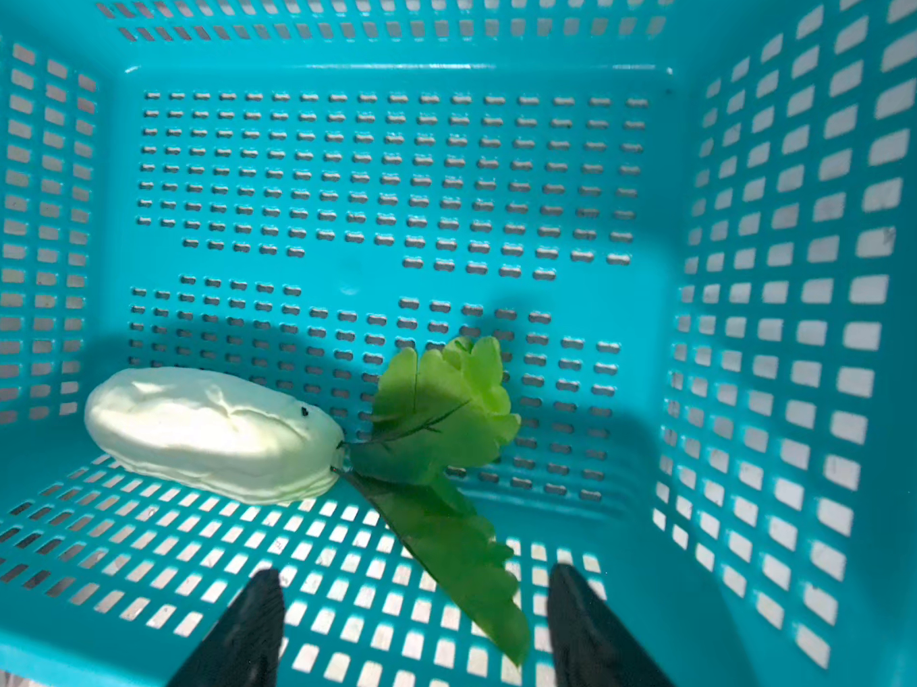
Scanning the gripper right-to-left across the camera view, does it line up with the white radish at x=212, y=431 after or before crossing where it is now? after
When the gripper slides sideways to push the white radish at x=212, y=431, which side of the gripper trails, left or right, from the camera's view? right
